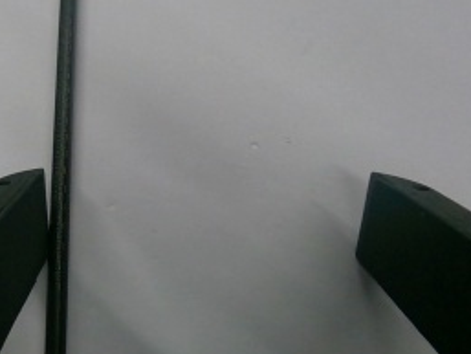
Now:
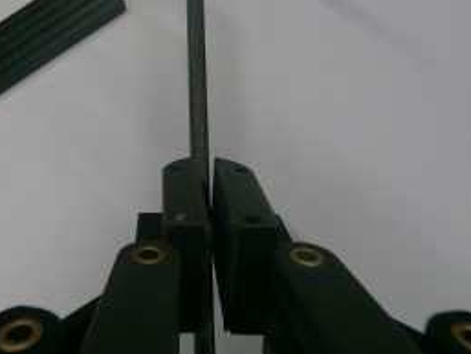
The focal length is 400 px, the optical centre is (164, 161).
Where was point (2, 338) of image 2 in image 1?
on the gripper
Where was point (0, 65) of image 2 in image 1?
out of view
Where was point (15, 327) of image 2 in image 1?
on the gripper
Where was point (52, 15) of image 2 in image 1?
out of view
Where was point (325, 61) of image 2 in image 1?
out of view
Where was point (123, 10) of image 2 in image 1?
out of view
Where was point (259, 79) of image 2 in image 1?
out of view
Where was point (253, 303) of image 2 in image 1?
on the gripper
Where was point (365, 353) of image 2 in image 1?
on the gripper
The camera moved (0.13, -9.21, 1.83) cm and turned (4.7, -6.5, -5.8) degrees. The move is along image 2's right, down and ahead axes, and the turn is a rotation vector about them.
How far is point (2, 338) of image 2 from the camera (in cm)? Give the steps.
Same point in image 1: it moves with the camera, so can't triangulate
Depth: about 5.4 cm
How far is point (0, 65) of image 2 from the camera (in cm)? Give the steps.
Same point in image 1: out of view, so can't triangulate
Depth: about 16.5 cm
